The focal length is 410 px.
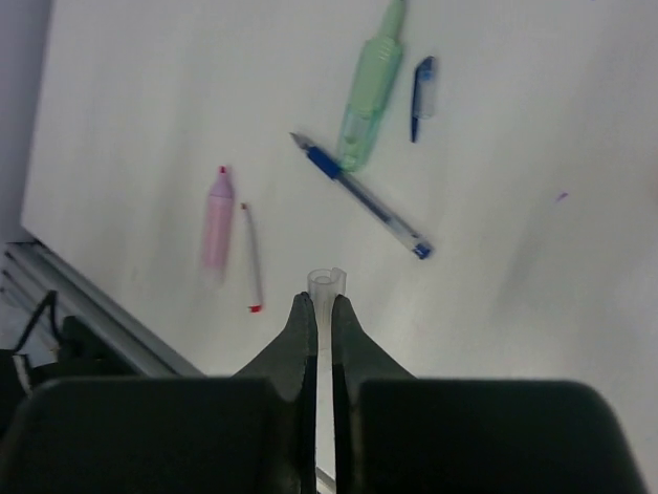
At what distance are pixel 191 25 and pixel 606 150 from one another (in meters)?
0.349

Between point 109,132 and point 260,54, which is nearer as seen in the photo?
point 260,54

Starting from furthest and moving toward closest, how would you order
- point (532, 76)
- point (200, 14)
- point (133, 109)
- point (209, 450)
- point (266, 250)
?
point (133, 109)
point (200, 14)
point (266, 250)
point (532, 76)
point (209, 450)

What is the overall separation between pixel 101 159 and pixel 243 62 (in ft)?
0.752

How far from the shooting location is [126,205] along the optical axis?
1.421 ft

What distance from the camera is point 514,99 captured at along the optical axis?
22.6 centimetres

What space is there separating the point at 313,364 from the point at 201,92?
13.43 inches

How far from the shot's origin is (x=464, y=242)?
0.241 m

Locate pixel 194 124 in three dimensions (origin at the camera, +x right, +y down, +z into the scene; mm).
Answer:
(-122, -111, 372)

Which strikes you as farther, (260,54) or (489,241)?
(260,54)

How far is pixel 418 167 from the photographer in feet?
0.841

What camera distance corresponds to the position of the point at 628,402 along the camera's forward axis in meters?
0.198

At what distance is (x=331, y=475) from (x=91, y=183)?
0.503 m

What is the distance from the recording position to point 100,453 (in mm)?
30

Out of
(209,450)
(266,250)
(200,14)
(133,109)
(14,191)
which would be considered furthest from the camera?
(14,191)

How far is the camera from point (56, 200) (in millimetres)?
521

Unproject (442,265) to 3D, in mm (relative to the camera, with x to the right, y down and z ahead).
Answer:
(69, 12, 249)

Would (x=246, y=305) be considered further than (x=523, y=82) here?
Yes

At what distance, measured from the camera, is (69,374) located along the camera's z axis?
40.0cm

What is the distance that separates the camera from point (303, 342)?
99mm

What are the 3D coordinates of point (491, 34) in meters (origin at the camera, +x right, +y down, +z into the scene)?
(0.093, -0.121, 0.232)

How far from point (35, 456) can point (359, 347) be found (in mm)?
71

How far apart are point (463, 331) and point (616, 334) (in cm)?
7.6
